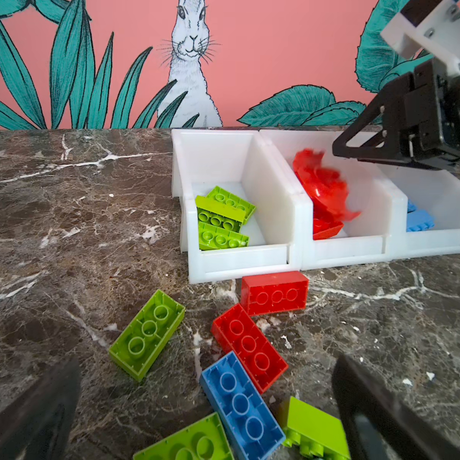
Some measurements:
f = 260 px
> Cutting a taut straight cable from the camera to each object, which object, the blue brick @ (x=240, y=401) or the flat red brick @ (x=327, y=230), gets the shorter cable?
the blue brick
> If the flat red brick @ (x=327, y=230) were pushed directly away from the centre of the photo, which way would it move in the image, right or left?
right
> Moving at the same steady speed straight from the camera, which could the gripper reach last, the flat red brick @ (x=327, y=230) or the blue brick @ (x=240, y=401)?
the flat red brick
